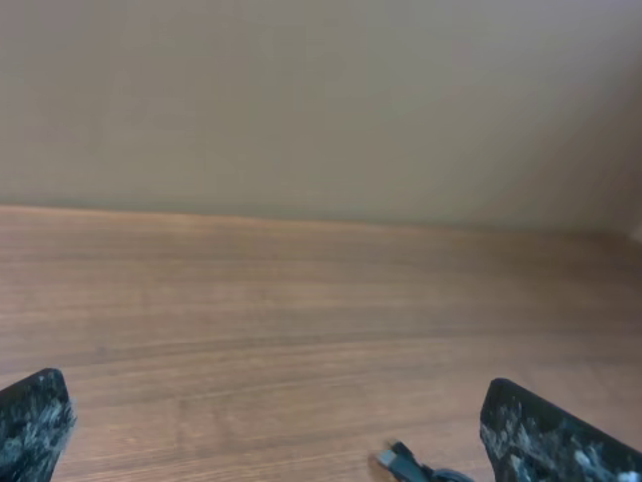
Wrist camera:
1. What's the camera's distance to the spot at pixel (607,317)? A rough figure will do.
0.65 m
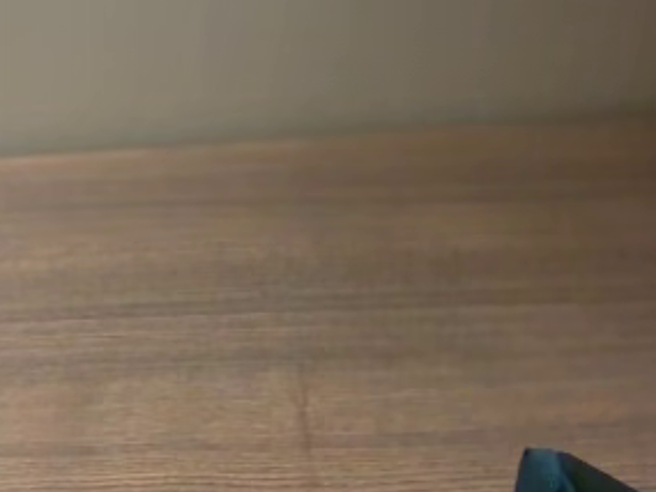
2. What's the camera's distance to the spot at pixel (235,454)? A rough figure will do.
0.33 m
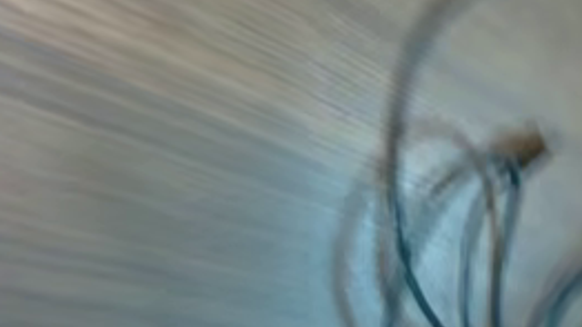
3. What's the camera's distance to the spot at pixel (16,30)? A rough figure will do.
0.21 m
